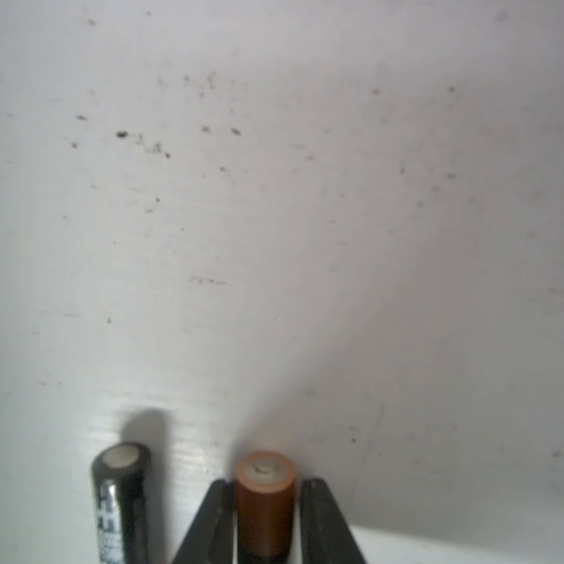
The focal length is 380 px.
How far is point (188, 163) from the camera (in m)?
0.083
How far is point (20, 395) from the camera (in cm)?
9.9
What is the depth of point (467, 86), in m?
0.075
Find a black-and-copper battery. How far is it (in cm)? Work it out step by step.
Location: (128, 558)
Endpoints: (97, 536), (150, 532)
Size in the image = √((150 − 97)² + (536 − 532)²) = 53 px
Actual size ≈ 1.2 cm
Distance = focal length × actual size ÷ size in the image = 380 × 1.2 ÷ 53 = 8.6 cm
